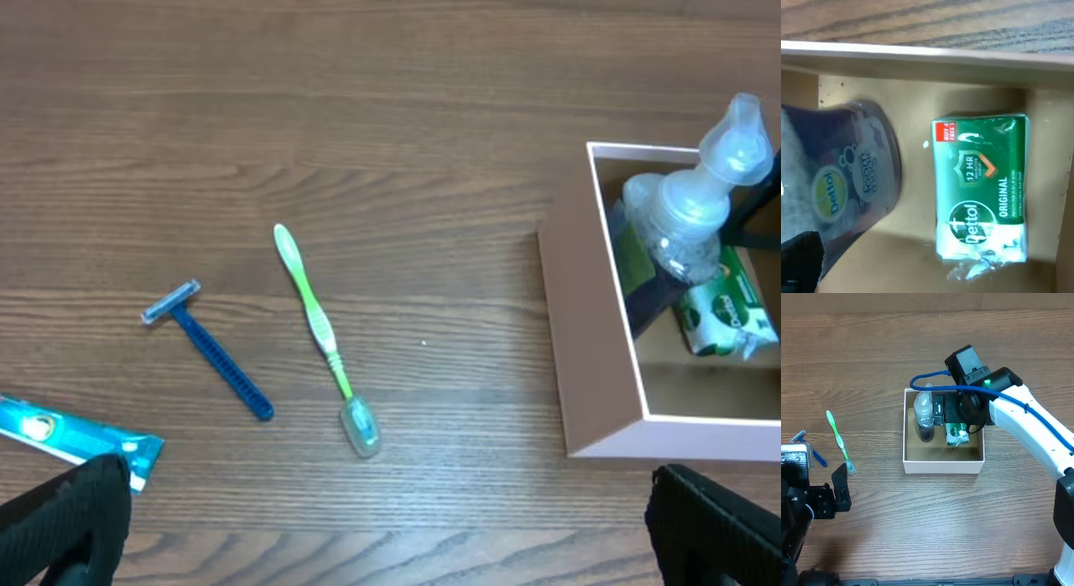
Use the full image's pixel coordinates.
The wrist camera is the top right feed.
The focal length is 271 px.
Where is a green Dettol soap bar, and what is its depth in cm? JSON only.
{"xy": [980, 185], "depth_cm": 15.2}
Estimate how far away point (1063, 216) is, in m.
0.175
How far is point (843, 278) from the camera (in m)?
0.212
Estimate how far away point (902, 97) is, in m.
0.183
